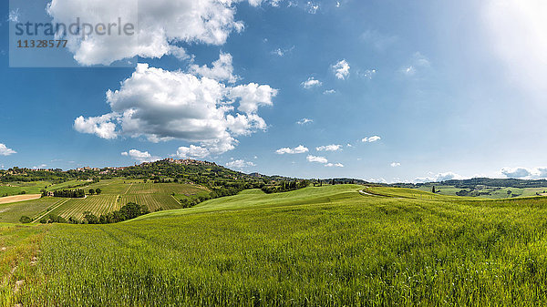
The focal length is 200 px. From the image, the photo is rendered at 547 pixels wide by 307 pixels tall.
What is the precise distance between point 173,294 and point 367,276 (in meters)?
5.67

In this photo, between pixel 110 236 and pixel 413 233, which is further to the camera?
pixel 110 236

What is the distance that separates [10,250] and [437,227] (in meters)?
27.3

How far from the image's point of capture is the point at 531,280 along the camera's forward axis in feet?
15.9

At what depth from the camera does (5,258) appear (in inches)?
445

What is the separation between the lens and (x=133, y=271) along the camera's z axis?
7.53 m

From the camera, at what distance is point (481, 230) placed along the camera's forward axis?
1017 centimetres

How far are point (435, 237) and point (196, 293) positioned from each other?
1093 centimetres

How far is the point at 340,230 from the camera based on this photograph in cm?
1409

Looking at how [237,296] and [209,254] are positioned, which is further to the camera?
[209,254]

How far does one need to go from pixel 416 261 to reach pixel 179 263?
889 centimetres

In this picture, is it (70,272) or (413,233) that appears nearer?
(70,272)

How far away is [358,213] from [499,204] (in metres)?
13.7

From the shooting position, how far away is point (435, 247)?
27.2ft

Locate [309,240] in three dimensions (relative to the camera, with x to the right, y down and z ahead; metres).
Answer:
(2.11, 5.06, 11.84)

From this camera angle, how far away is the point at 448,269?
5.80 meters

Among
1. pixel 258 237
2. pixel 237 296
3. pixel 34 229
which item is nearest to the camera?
pixel 237 296

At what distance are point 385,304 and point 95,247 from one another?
57.2ft

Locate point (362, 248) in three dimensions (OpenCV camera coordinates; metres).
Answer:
(3.97, 4.24, 9.05)

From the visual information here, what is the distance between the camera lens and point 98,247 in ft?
44.5

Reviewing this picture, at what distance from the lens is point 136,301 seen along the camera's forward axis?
521 cm

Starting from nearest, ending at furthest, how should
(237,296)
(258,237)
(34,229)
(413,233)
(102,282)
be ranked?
(237,296), (102,282), (413,233), (258,237), (34,229)

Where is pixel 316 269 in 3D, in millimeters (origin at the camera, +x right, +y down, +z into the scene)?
(1506, 4028, 7043)
